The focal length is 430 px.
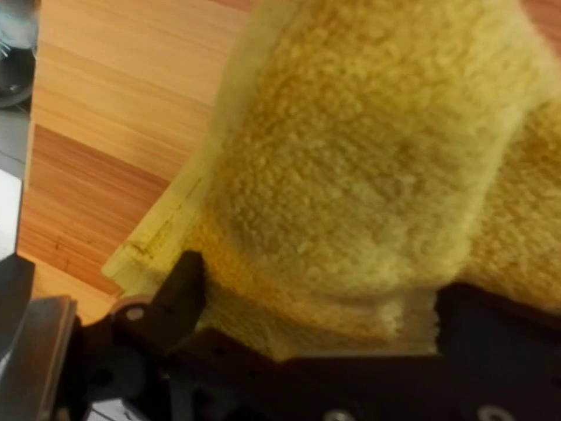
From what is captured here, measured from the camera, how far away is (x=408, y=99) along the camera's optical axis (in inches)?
4.21

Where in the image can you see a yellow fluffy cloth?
(367,146)

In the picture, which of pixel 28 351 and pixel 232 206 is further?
pixel 232 206

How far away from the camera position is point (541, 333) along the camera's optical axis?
0.346 ft

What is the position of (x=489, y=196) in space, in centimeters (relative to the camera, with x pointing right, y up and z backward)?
(5.4, 0.4, -11.6)

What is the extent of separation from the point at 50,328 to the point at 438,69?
11.0 cm

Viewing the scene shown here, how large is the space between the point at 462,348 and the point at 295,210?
0.058 metres

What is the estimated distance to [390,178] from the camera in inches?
4.48

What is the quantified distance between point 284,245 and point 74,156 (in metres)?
0.090

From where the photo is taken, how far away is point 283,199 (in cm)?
12.1

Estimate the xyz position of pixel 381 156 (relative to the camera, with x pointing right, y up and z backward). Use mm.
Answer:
(26, 14, -112)

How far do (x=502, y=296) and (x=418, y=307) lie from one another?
21mm

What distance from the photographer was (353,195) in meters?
0.117

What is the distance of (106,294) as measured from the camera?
0.174 metres

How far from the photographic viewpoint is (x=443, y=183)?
0.112m

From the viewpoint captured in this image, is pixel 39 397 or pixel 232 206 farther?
pixel 232 206

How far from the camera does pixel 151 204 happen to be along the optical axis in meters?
0.153

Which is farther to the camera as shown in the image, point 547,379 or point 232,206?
point 232,206
